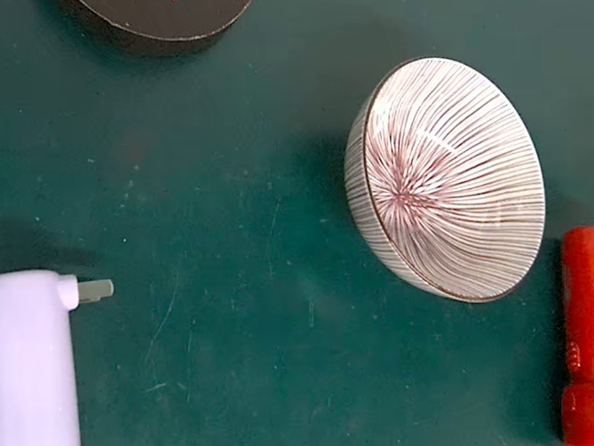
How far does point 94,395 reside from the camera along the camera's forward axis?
249 mm

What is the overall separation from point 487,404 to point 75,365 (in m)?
0.224

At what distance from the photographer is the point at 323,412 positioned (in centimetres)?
29.9

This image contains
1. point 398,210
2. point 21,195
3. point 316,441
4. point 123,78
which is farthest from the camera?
point 398,210

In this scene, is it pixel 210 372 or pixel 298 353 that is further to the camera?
pixel 298 353

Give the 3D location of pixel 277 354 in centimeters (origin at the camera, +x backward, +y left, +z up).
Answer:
(-29.2, 1.1, -5.7)

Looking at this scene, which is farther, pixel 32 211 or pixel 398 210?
pixel 398 210

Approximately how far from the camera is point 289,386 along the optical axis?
0.293 meters

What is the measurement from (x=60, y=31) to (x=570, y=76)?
0.357 meters

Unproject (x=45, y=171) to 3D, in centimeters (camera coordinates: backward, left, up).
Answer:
(-25.1, 11.0, 2.1)

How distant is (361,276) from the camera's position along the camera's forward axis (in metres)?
0.324

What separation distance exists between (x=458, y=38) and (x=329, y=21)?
0.101 meters

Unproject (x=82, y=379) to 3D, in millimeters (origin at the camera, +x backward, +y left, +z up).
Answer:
(-247, 89, -59)

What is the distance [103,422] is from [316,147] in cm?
16.3

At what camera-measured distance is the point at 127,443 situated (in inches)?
9.94

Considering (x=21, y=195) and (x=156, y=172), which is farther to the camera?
(x=156, y=172)

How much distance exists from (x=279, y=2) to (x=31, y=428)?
234 mm

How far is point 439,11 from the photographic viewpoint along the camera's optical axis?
1.280 feet

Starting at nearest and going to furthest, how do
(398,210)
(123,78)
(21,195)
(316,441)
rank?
(21,195) → (123,78) → (316,441) → (398,210)

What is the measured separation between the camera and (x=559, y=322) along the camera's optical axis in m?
0.389

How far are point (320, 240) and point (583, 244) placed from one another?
0.173 meters

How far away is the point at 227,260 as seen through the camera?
0.287m

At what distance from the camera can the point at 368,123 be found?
0.292 metres
